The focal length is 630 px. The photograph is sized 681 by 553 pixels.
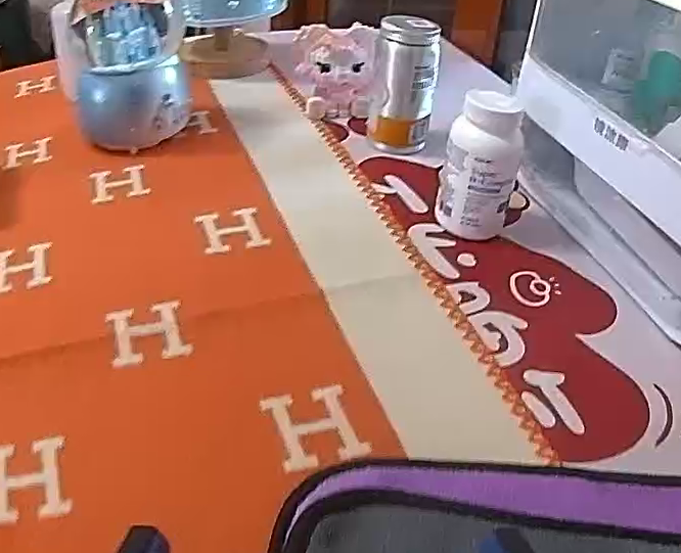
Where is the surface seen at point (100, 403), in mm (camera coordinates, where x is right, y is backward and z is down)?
(-126, -309, 64)

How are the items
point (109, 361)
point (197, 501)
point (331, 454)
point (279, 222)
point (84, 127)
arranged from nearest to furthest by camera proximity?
point (197, 501) < point (331, 454) < point (109, 361) < point (279, 222) < point (84, 127)

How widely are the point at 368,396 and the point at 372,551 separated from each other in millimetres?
97

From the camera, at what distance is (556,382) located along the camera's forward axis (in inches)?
13.70

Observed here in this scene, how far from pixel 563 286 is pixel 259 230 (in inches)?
8.42

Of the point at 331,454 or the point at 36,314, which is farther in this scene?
the point at 36,314

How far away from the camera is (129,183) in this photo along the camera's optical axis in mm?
473

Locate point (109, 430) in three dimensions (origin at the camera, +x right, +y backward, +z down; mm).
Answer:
(-117, -295, 75)

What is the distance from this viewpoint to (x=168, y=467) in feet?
0.925

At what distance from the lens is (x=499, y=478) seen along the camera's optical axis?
28.6 cm

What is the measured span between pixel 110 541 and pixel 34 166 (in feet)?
1.196

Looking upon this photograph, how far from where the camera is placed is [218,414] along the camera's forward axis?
1.017ft

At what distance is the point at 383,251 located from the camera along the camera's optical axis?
0.424 metres

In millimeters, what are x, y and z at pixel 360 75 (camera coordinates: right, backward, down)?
(19, -559, -186)

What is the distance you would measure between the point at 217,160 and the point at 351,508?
1.087 ft

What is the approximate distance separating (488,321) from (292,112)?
304 millimetres

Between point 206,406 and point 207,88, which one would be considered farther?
point 207,88

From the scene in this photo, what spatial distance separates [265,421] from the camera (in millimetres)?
309

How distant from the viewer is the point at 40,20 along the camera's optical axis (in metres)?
1.699

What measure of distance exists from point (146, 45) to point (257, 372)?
309 millimetres

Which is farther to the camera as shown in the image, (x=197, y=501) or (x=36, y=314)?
(x=36, y=314)

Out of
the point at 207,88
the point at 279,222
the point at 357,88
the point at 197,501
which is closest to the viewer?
the point at 197,501

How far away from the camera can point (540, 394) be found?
33.9 cm
